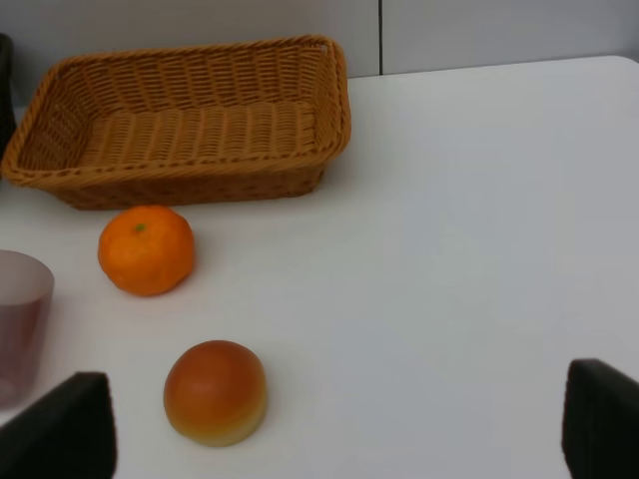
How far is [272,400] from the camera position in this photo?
397 mm

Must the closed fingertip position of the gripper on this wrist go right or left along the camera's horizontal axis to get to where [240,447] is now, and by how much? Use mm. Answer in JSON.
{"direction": "left", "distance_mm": 53}

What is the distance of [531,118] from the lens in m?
0.567

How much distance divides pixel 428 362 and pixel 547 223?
16.2cm

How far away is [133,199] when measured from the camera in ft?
1.671

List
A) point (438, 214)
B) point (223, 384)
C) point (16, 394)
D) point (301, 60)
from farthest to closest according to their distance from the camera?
point (301, 60) > point (438, 214) > point (16, 394) > point (223, 384)

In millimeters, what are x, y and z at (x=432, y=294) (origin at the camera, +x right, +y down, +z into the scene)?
(84, 38, 441)

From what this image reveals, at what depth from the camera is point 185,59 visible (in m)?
0.570

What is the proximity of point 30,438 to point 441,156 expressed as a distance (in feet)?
1.606

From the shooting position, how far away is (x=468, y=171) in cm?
52.6

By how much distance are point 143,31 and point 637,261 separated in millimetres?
476

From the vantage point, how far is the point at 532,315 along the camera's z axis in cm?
42.2

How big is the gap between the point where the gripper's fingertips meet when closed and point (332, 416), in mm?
278

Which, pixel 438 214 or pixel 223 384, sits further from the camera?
pixel 438 214

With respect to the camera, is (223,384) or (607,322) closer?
(223,384)

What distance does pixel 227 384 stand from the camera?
0.358m

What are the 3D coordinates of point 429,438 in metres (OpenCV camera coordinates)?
(0.069, 0.119, 0.370)

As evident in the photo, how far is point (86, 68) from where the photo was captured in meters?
0.575

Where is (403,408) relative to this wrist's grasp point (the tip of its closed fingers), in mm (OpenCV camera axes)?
(50, 74, 265)

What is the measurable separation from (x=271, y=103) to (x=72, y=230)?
0.222m

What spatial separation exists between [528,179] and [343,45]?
9.02 inches

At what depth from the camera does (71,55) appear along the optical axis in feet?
1.955

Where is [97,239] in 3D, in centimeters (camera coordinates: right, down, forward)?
(-18.7, -0.4, 51.4)

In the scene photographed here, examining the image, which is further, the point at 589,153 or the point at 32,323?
the point at 589,153

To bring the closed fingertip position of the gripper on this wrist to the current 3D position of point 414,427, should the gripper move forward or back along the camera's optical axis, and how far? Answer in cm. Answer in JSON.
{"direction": "forward", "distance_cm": 25.6}

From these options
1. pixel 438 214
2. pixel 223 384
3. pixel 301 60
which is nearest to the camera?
pixel 223 384

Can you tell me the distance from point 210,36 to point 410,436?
42.0cm
